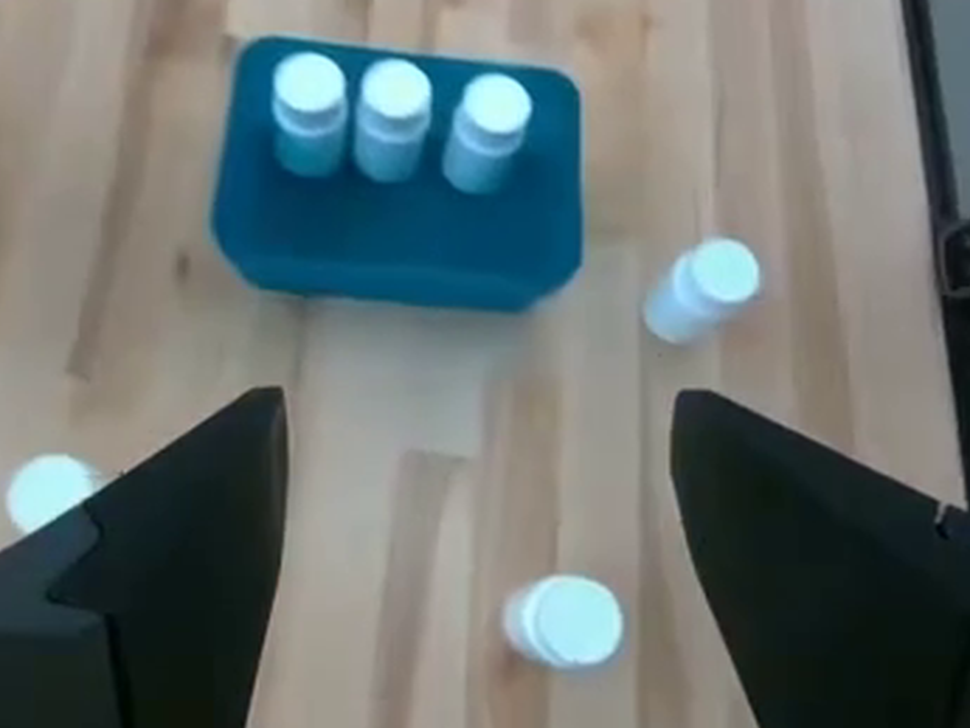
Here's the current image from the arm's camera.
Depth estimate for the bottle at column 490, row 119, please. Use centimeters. 47.5 cm
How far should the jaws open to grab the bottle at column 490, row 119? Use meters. 0.037 m
